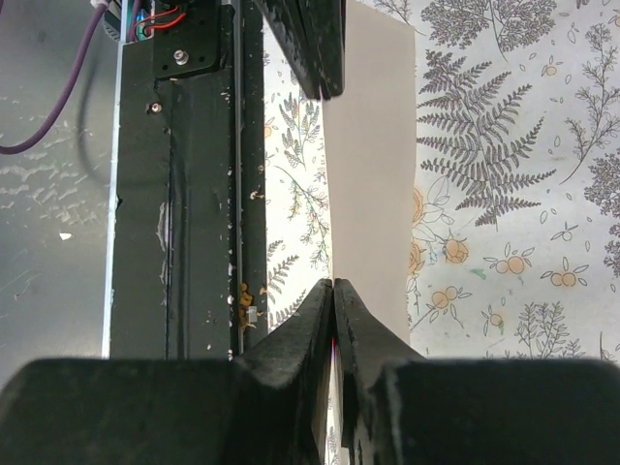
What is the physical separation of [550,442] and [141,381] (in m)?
0.031

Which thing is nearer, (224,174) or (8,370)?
(224,174)

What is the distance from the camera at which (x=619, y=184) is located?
0.943ft

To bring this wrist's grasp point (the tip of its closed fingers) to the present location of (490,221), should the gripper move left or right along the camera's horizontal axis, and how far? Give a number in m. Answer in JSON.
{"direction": "right", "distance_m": 0.129}

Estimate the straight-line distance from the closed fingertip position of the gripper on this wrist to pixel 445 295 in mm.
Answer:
189

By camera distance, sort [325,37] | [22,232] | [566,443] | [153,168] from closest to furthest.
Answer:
[566,443] → [325,37] → [153,168] → [22,232]

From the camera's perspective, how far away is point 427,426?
0.030 metres

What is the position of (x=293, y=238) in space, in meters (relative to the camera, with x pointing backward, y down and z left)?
(-0.355, 0.005, 0.014)

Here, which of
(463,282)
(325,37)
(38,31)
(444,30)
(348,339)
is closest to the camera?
(348,339)

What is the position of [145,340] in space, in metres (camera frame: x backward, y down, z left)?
(-0.375, 0.095, 0.144)

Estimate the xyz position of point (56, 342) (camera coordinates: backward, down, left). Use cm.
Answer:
(-40.2, 10.3, 23.6)

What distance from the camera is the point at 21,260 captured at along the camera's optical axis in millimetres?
433

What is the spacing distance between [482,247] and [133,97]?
1.184 ft

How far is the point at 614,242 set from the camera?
0.282 meters

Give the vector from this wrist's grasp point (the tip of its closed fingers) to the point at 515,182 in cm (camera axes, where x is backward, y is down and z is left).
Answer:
(-16.0, -5.8, -14.8)

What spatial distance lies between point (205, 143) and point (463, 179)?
0.233 metres

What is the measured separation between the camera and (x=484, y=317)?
0.299 metres

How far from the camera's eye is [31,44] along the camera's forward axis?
49.0 centimetres

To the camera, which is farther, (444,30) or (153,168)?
(153,168)

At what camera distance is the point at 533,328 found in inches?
11.32

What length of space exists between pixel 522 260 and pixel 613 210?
0.072 meters

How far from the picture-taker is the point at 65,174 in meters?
0.438

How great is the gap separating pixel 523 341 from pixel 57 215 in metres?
0.438

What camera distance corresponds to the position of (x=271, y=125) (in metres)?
0.381

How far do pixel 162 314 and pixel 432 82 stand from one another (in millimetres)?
305

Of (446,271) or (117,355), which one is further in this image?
(117,355)

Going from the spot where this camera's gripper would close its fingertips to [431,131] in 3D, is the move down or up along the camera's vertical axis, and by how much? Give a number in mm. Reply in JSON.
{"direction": "up", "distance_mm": 102}
